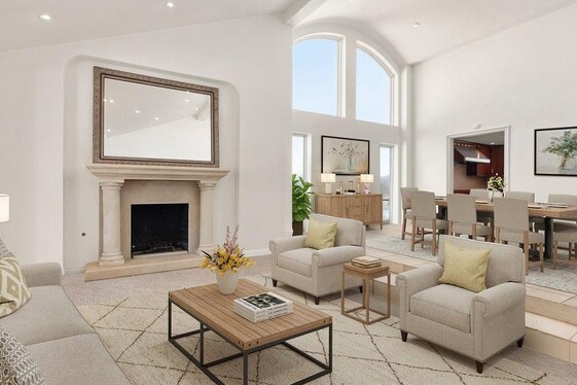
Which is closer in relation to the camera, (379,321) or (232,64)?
(379,321)

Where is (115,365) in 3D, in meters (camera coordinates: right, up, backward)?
(-0.85, -0.85, -1.80)

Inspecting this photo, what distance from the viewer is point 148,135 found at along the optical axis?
537cm

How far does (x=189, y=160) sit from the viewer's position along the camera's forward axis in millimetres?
5678

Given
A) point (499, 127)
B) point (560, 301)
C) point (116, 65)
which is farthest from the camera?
point (499, 127)

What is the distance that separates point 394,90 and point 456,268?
7.32 m

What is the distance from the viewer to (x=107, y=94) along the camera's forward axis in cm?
506

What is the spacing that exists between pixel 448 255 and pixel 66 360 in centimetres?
284

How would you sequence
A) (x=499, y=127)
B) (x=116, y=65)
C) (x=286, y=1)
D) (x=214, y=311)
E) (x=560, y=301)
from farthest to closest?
(x=499, y=127) → (x=286, y=1) → (x=116, y=65) → (x=560, y=301) → (x=214, y=311)

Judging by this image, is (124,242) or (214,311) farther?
(124,242)

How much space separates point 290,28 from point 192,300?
17.8 feet

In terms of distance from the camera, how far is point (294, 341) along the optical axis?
9.91 ft

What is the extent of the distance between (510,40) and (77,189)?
26.4 feet

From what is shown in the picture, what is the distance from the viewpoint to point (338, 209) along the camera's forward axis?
7.65m

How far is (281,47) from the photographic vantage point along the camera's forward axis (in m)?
6.50

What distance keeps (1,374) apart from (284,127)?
5.64 meters

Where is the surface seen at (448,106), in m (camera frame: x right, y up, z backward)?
(3.66, 1.96, -8.62)

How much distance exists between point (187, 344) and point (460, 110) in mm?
7711

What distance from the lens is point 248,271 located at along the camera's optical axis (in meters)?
5.20

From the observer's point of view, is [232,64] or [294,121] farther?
[294,121]

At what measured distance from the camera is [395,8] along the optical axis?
7.41 m

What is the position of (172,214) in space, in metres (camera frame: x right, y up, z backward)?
(-1.84, -0.35, -5.83)

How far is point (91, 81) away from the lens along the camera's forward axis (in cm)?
492
